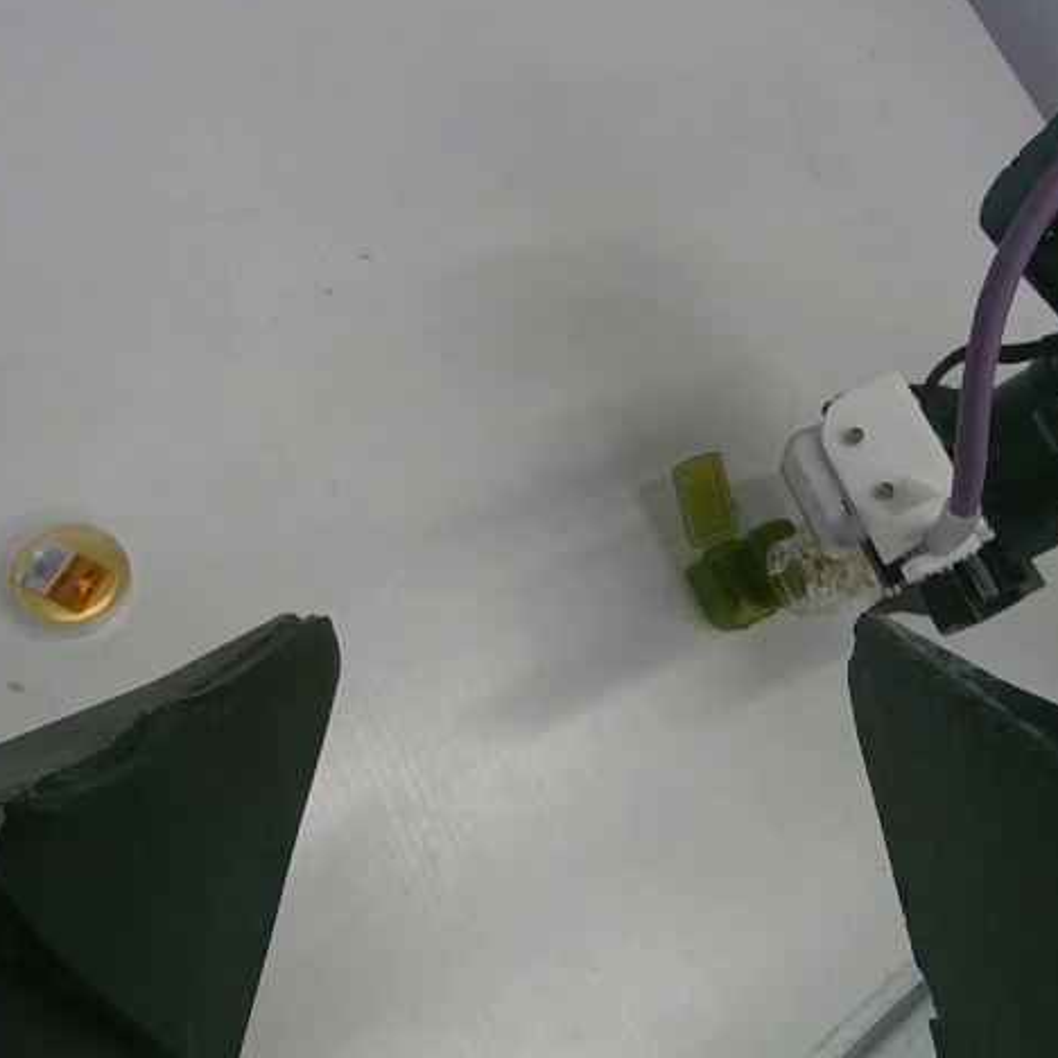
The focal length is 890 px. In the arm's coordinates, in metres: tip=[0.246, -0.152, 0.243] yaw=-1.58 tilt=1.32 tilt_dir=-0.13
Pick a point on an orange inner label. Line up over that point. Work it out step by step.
Orange inner label: at (73, 575)
Where the gripper would land: (354, 791)
Offset right in the picture ≈ -0.110 m
Offset up in the picture ≈ 0.067 m
Picture right, in the arm's axes = (cos(yaw), sin(yaw)) = (cos(-1.58), sin(-1.58)) = (-0.009, -1.000)
Picture up, in the arm's axes = (-sin(yaw), cos(yaw)) = (1.000, -0.009)
Move = offset right · picture right + offset up · picture up = -0.110 · (-0.009, -1.000) + 0.067 · (1.000, -0.009) = (0.068, 0.109) m
New position = tip + move = (0.246, -0.152) + (0.068, 0.109) = (0.314, -0.043) m
Distance to move = √(0.068² + 0.109²) = 0.128 m
Lined up already (within 0.02 m)? 0.128 ≥ 0.02, so no
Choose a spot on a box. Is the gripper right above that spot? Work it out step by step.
Box: at (733, 586)
Where the gripper would land: (354, 791)
Offset right in the picture ≈ 0.161 m
Offset up in the picture ≈ 0.099 m
Picture right, in the arm's axes = (cos(yaw), sin(yaw)) = (cos(-1.58), sin(-1.58)) = (-0.009, -1.000)
Picture up, in the arm's axes = (-sin(yaw), cos(yaw)) = (1.000, -0.009)
Move = offset right · picture right + offset up · picture up = 0.161 · (-0.009, -1.000) + 0.099 · (1.000, -0.009) = (0.098, -0.162) m
New position = tip + move = (0.246, -0.152) + (0.098, -0.162) = (0.344, -0.314) m
Distance to move = √(0.098² + (-0.162)²) = 0.189 m
Lined up (within 0.02 m)? 0.189 ≥ 0.02, so no
